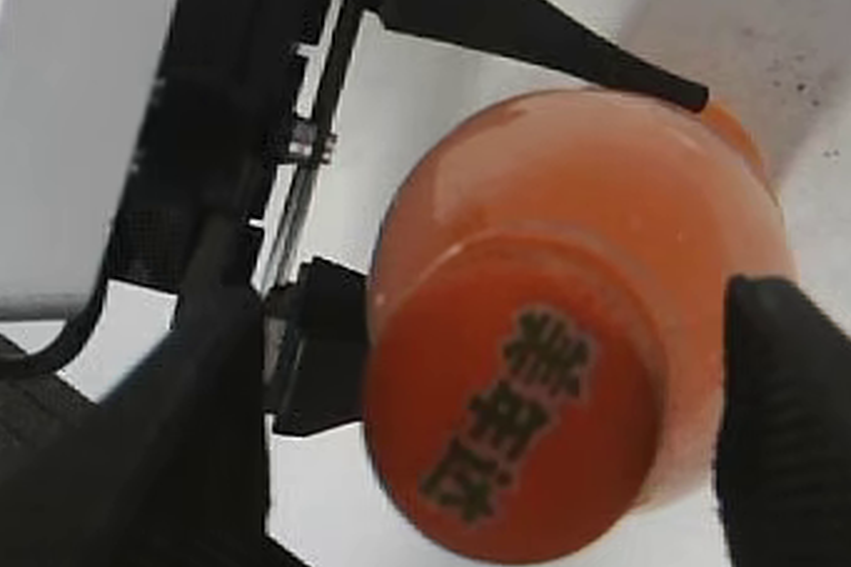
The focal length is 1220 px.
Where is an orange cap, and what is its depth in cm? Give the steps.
Location: (515, 368)
Opposite edges: (514, 233), (514, 563)
Span in the image = 563 - 233 = 330 px
Real span: about 3.2 cm
Depth = focal length * real span / span in the image = 1220 * 3.2 / 330 = 11.8 cm
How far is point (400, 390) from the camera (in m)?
0.118
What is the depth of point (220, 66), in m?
0.217
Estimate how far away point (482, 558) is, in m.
0.116
